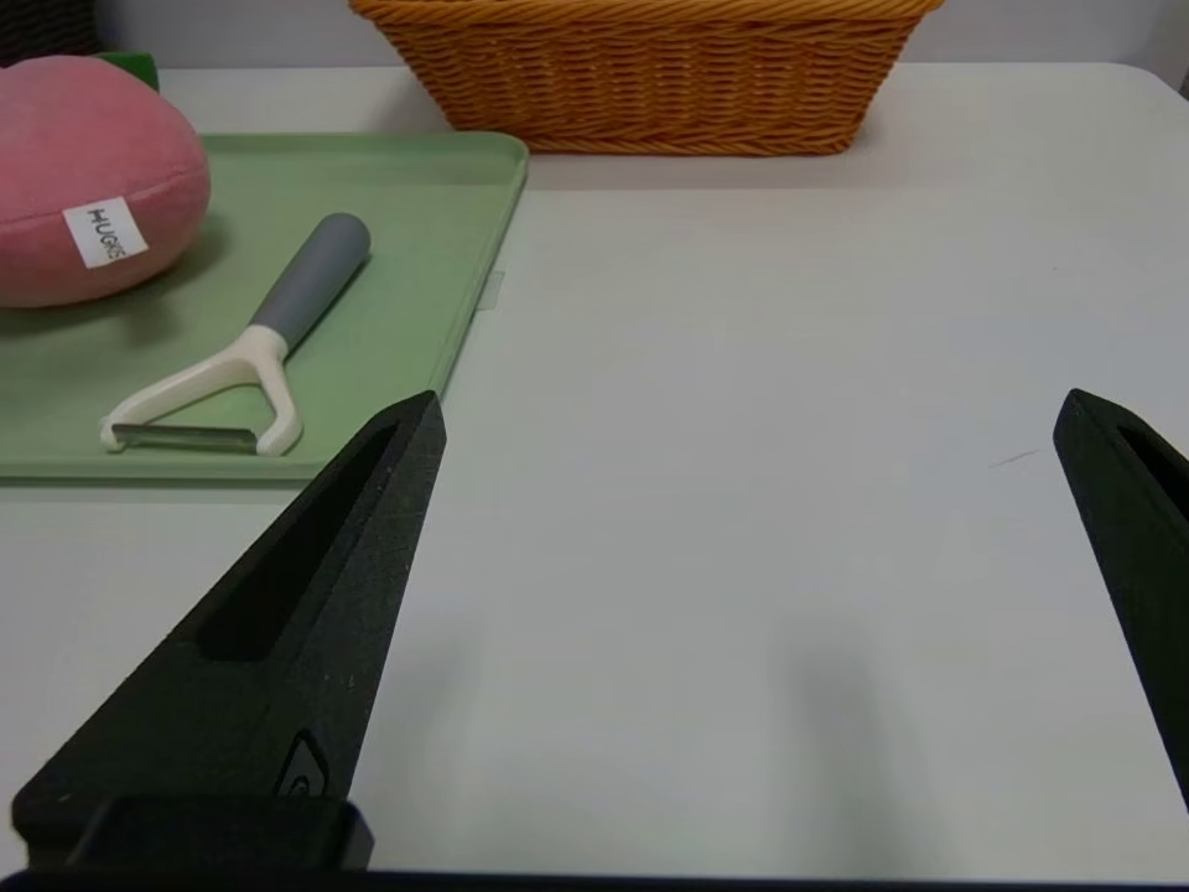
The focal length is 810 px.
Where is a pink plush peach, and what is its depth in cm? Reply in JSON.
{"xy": [41, 138], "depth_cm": 28.9}
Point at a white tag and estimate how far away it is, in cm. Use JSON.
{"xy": [107, 237], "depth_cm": 29.1}
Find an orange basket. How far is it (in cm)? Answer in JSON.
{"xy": [591, 76], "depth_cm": 41.0}
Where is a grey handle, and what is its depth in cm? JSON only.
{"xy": [332, 252], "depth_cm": 33.5}
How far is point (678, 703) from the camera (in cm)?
20.3
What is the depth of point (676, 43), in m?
0.388
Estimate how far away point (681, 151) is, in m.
0.448
